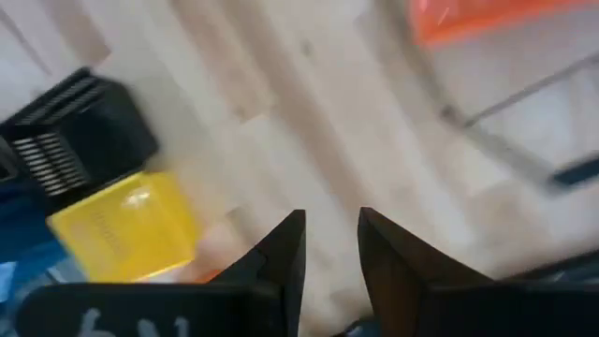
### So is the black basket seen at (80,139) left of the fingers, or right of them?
left

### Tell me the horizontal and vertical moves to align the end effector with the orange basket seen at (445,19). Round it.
11 cm right, then 9 cm up

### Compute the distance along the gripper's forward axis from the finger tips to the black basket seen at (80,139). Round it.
28 cm

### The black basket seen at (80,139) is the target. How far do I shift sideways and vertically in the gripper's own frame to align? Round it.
30 cm left, then 4 cm down

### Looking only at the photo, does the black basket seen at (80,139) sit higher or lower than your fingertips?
higher

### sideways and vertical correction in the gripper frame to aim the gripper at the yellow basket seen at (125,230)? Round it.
26 cm left, then 17 cm down

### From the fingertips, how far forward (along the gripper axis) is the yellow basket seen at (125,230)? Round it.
26 cm

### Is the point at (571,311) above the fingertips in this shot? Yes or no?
no

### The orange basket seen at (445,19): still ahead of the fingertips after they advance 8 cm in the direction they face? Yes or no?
yes

